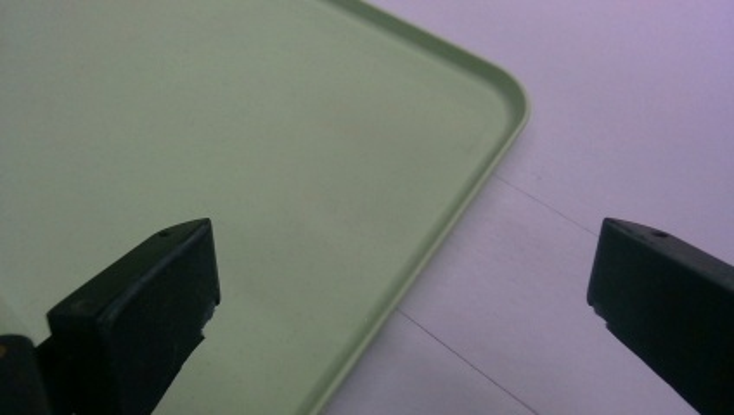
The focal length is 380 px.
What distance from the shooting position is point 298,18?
0.266 metres

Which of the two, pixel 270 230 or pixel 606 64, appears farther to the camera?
pixel 606 64

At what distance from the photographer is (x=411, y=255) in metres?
0.186

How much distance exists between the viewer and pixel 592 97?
24.1cm

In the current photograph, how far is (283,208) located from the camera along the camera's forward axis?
196 mm

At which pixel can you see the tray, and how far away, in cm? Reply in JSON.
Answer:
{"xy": [260, 130], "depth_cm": 21.8}

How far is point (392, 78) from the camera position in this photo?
24.0cm

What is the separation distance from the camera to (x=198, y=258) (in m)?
0.081

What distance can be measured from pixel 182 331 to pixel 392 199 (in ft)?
0.452

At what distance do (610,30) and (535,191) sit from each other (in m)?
0.161

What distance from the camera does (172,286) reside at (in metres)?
0.071

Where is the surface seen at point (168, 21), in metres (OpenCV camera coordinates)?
(-0.138, -0.130, 0.261)

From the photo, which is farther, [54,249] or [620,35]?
[620,35]

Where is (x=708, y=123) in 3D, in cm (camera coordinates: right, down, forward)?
(21.5, -5.2, 23.4)

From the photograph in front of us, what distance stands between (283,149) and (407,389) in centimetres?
13.8

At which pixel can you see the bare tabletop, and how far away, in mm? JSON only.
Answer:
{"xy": [606, 111], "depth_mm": 237}

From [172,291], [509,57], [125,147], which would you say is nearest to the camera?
[172,291]

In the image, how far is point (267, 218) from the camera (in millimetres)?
192
